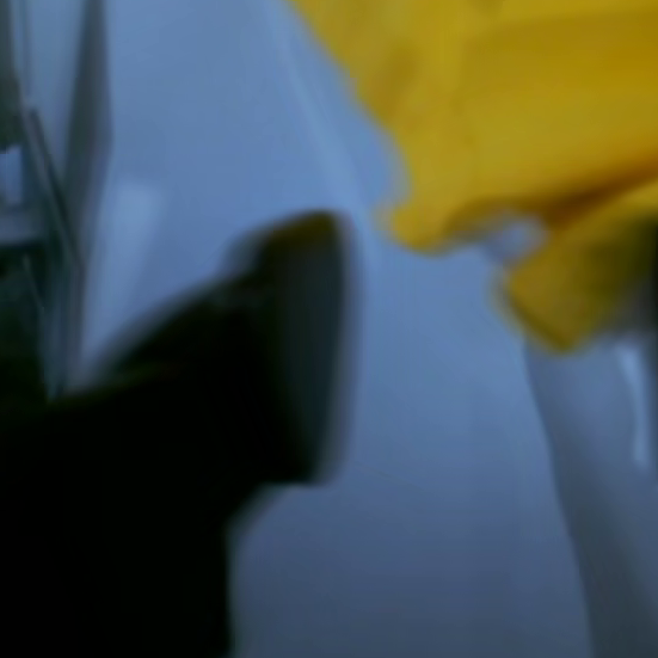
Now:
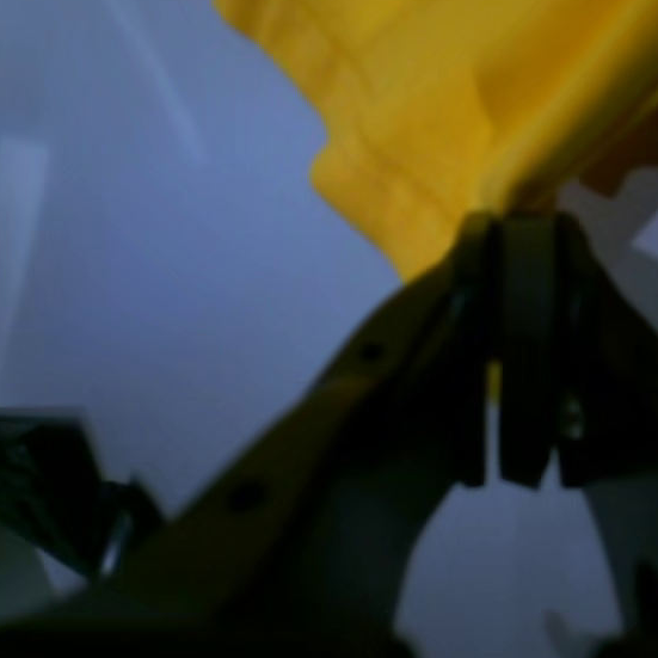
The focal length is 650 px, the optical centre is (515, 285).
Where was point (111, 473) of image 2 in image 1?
hidden
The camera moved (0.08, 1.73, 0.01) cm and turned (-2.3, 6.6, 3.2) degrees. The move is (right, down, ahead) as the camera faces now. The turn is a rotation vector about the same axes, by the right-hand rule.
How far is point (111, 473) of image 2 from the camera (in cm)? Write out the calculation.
Same point in image 1: hidden, so can't triangulate
Depth by eye: about 47.4 cm
